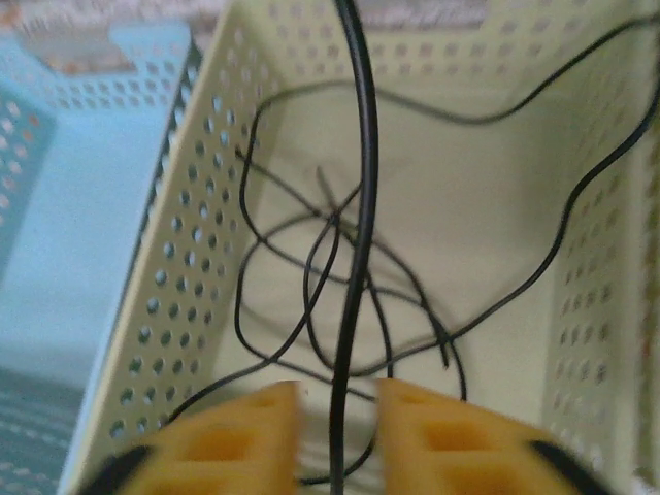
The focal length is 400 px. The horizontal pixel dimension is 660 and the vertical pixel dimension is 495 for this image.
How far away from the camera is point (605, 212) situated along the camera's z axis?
168 millimetres

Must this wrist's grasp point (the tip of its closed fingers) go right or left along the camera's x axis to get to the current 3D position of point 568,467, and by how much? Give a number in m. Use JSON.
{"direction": "right", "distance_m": 0.033}

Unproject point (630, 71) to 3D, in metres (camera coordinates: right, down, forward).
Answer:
(0.123, -0.073, 0.165)

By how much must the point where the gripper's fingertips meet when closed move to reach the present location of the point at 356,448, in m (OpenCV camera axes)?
(0.012, 0.076, 0.129)

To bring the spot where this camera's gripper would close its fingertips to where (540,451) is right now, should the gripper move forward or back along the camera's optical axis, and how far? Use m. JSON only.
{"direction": "back", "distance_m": 0.032}

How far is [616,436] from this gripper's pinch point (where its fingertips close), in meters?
0.103

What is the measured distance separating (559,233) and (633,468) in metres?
0.121

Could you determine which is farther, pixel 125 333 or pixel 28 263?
pixel 28 263

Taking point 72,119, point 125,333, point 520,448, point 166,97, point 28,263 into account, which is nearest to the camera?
point 520,448

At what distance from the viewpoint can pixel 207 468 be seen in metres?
0.059

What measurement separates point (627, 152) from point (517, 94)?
108 mm

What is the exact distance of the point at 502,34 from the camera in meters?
0.214

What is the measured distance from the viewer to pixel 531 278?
0.705 feet

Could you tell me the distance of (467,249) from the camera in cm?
23.4

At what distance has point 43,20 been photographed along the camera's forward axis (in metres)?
0.415

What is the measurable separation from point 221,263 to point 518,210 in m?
0.181

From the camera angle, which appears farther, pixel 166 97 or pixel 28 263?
pixel 28 263

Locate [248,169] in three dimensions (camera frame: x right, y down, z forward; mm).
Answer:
(-54, -49, 255)

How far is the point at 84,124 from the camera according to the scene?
1.141 ft

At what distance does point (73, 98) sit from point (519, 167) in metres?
0.339

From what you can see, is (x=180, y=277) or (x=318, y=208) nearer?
(x=180, y=277)

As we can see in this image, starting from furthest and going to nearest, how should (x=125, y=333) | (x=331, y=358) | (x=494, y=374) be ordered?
(x=331, y=358), (x=494, y=374), (x=125, y=333)

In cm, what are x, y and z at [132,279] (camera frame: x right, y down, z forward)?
(-9.7, 1.6, 19.4)

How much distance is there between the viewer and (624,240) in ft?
0.481

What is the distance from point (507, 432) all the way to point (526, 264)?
0.177 m

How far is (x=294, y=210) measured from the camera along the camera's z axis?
0.272 m
